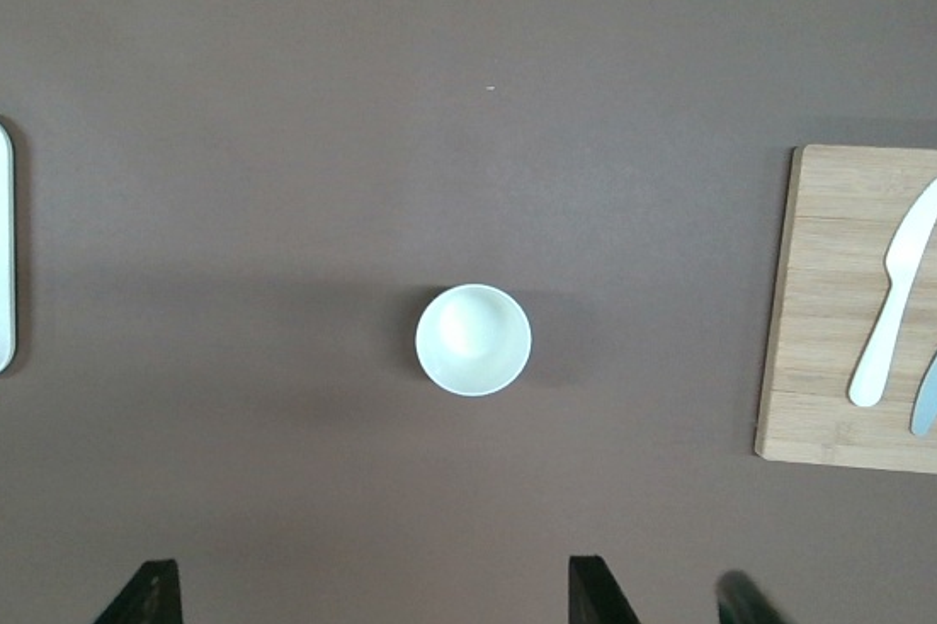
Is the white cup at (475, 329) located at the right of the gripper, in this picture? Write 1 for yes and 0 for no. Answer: 1
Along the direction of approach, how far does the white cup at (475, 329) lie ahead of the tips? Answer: 35.4 cm.
